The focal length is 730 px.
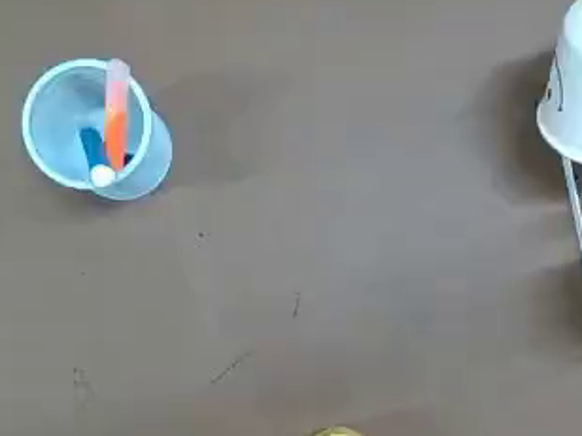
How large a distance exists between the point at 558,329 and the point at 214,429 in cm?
30.2

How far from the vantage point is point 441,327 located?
1.971ft

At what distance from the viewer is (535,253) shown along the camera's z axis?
601mm

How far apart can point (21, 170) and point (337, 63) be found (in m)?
0.277

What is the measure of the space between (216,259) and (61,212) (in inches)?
5.30

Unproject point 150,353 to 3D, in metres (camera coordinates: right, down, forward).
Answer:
(-0.117, 0.115, 0.614)

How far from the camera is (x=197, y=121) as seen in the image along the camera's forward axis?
2.063 ft

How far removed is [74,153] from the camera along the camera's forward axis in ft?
1.893

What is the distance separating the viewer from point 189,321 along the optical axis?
0.615m

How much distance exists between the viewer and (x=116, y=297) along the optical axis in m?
0.620

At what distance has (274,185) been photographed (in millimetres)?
620

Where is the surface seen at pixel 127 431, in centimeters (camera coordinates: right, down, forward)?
(-13.7, 18.0, 61.0)

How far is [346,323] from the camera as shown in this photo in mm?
606

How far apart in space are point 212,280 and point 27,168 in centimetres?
17.9

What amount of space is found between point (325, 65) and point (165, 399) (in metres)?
0.310

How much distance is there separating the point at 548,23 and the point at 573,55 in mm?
162

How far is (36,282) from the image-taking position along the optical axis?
0.626m

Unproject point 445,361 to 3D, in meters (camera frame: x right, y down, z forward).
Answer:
(0.129, 0.121, 0.598)
